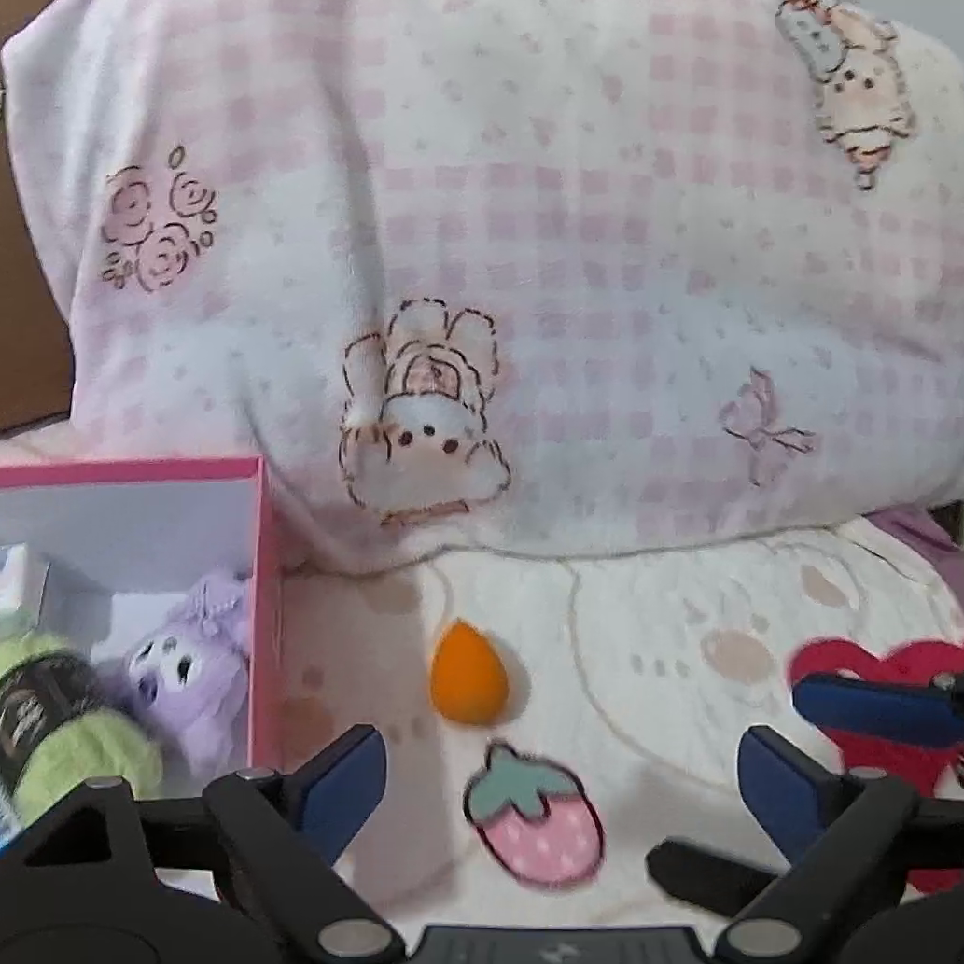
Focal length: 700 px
Operator: Tell which is farther away: the purple plush or the orange egg-shaped sponge.
Robot: the orange egg-shaped sponge
Operator: Jaw opening for the orange egg-shaped sponge?
Robot: 37 mm
Operator: Estimate the true distance between the purple plush seen at 186,674 and the orange egg-shaped sponge seen at 466,682.
Robot: 129 mm
Operator: Need depth of the pink box from the camera.
Robot: 291 mm
